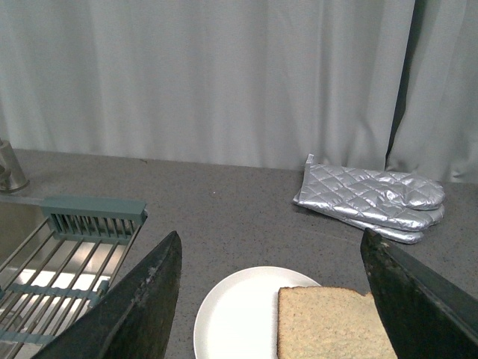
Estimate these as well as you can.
Input: To have my jaws aim straight at the bread, which way in my camera view: up or down?
A. down
B. up
Output: A
Input: What's the forward offset of the bread from the fingertips along the tool axis?
A. 14.0 centimetres
B. 30.7 centimetres
Output: A
Input: How far do I shift left or right to line up with the bread?
A. left: 9.2 centimetres
B. right: 9.2 centimetres
Output: B
